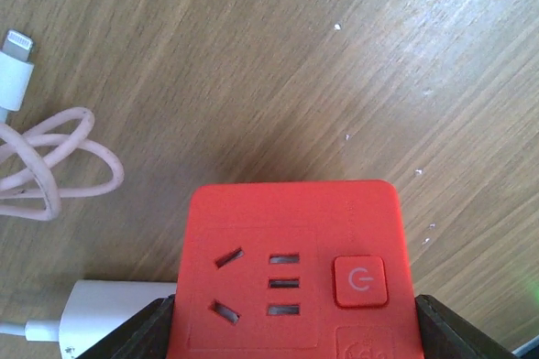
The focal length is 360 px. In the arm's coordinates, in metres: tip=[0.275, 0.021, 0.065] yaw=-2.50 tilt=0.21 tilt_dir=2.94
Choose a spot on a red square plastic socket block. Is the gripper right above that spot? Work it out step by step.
Red square plastic socket block: pixel (294, 314)
Where the gripper would land: (294, 318)
Offset right in the picture ≈ -0.001 m
Offset up in the picture ≈ 0.011 m
Picture right, in the arm's axes = (cos(yaw), sin(yaw)) = (cos(-2.50), sin(-2.50)) = (-0.801, -0.598)
Picture up, in the arm's axes = (-sin(yaw), cos(yaw)) = (0.598, -0.801)
Move = offset right × picture right + offset up × picture up = -0.001 × (-0.801, -0.598) + 0.011 × (0.598, -0.801) = (0.007, -0.008) m
New position = tip + move = (0.275, 0.021) + (0.007, -0.008) = (0.282, 0.013) m
Length of the move = √(0.007² + (-0.008)²) = 0.011 m
Lined up (within 0.02 m)? 0.011 < 0.02, so yes
